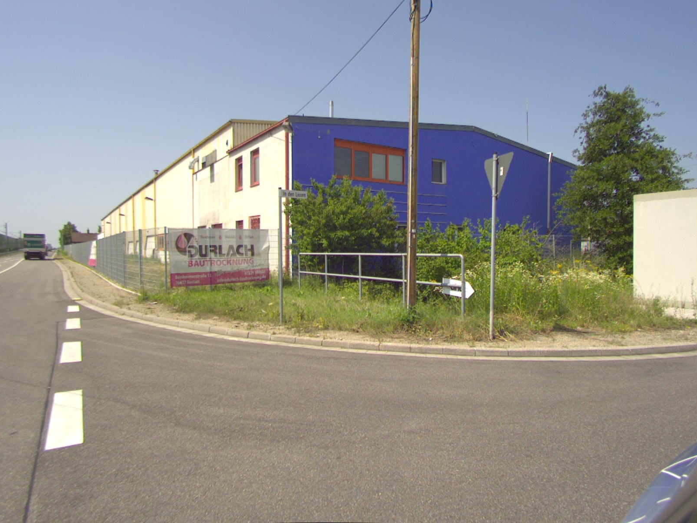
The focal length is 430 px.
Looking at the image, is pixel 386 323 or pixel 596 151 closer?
pixel 386 323

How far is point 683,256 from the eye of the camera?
11302 mm

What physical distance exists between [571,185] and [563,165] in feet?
13.5

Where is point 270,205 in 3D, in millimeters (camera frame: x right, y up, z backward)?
(-3446, 2378, -18875)

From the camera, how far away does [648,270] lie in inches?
469

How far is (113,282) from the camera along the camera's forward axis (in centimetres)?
1916

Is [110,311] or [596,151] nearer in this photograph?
[110,311]

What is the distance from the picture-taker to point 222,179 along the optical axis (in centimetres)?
2410

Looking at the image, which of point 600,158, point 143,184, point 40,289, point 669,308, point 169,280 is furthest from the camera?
point 143,184

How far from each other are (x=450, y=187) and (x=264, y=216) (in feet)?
31.2

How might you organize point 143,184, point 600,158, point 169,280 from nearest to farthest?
point 169,280 → point 600,158 → point 143,184

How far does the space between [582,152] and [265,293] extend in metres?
21.3

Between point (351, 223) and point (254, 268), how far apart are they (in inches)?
161

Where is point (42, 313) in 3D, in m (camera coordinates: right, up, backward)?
(-7.54, -1.24, -10.31)

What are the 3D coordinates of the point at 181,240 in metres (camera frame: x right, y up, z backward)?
(-5.19, 0.62, -13.14)

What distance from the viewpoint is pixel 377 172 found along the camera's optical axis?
1982 cm

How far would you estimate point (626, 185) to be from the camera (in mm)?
22017

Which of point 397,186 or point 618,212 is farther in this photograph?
point 618,212

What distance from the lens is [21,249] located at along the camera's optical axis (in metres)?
58.8

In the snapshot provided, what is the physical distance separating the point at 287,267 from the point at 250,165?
244 inches

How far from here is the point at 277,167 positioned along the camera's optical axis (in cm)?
1820

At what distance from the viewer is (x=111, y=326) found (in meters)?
8.62

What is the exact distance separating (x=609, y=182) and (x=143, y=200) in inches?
1747
